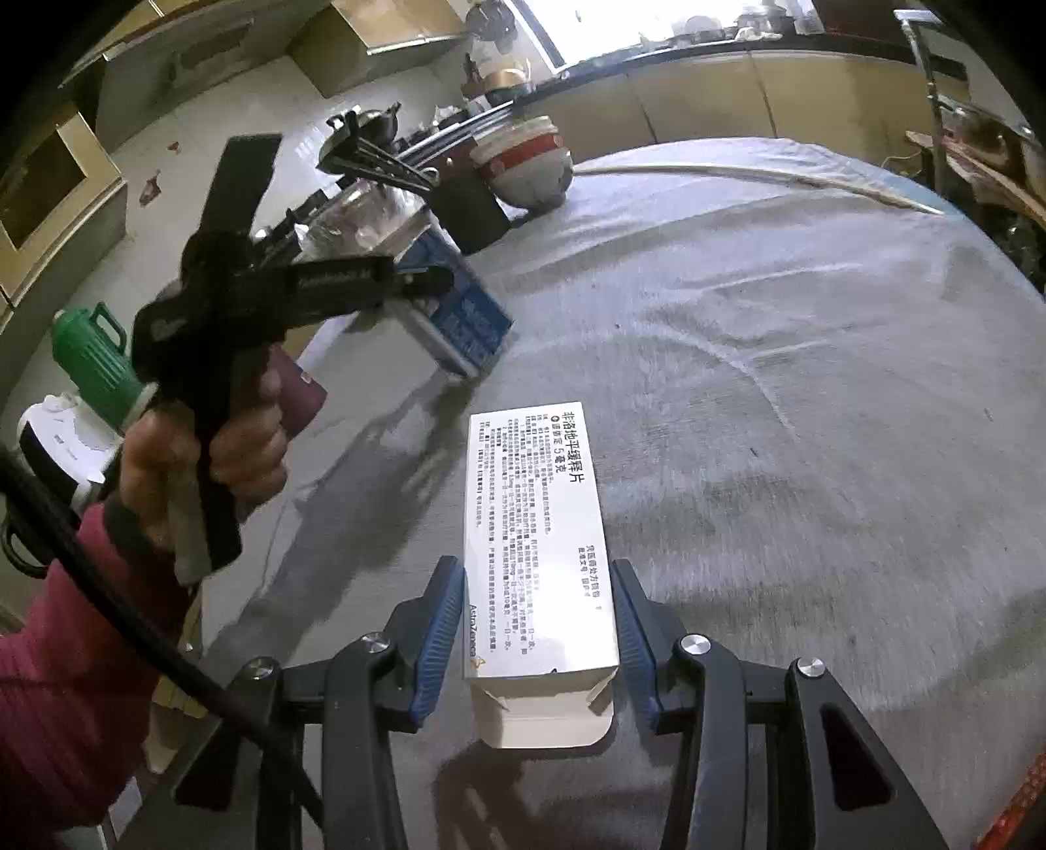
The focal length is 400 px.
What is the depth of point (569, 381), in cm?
21.9
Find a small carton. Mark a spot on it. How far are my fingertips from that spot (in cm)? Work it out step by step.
Where the fingertips would meet: pixel (532, 571), depth ≈ 12.9 cm
Small carton: pixel (539, 615), depth ≈ 10.5 cm
Forward = object depth − fingertip depth = 10.5 − 12.9 = -2.4 cm
Right of the fingertips ≈ 0.2 cm
Down from the fingertips ≈ 0.6 cm
Straight-line distance = √(forward² + right² + down²) = √((-2.4)² + 0.2² + 0.6²) = 2.5 cm
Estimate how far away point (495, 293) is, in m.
0.33
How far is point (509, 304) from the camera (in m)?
0.31
